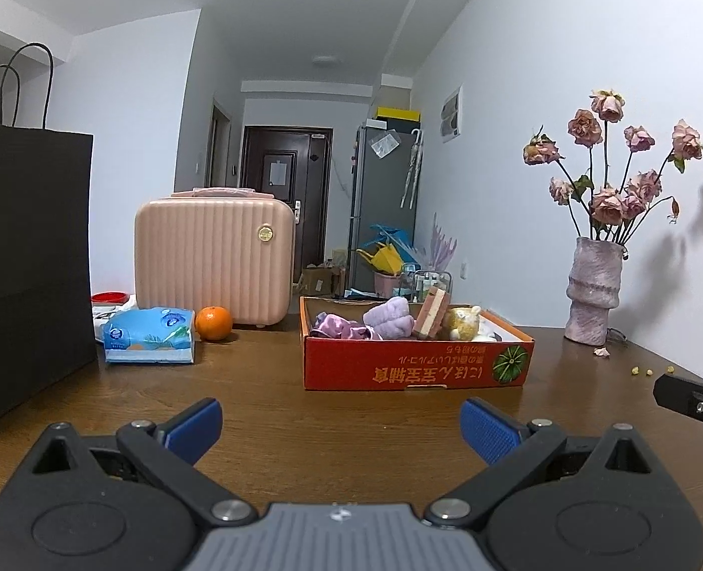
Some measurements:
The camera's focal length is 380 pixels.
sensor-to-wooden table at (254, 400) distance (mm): 411
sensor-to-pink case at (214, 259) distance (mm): 631
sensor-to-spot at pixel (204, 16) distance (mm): 2388
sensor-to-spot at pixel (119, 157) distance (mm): 2447
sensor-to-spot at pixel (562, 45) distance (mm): 1046
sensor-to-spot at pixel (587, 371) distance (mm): 567
